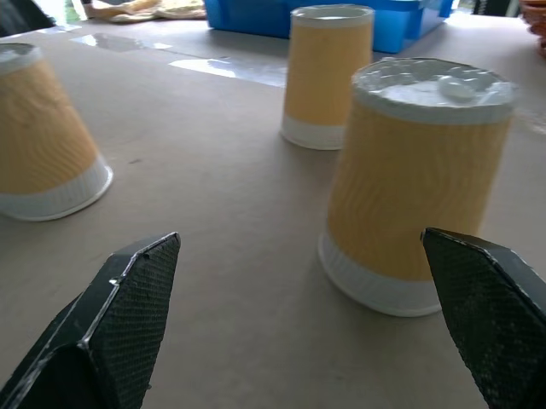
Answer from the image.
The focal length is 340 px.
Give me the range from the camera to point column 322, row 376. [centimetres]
11.6 centimetres.

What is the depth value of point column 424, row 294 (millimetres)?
130 millimetres, roughly.

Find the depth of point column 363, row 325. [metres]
0.129 metres or so.

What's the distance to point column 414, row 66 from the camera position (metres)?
About 0.123 metres.

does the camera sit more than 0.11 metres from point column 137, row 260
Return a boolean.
False

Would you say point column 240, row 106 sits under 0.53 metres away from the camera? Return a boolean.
True

